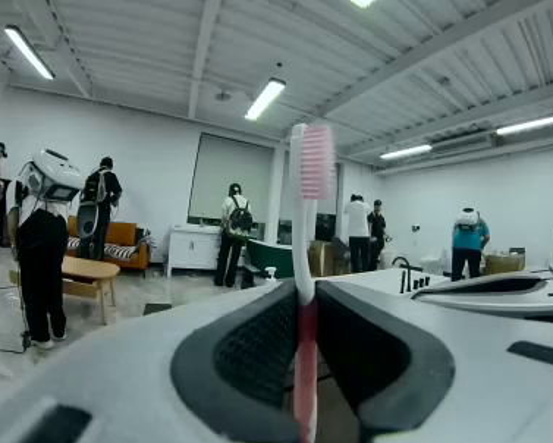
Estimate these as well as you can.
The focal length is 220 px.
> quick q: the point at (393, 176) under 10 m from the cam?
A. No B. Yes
B.
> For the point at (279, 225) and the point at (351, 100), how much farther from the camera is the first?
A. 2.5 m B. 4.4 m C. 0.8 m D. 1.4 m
A.
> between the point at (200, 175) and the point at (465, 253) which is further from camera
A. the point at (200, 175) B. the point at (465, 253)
A.
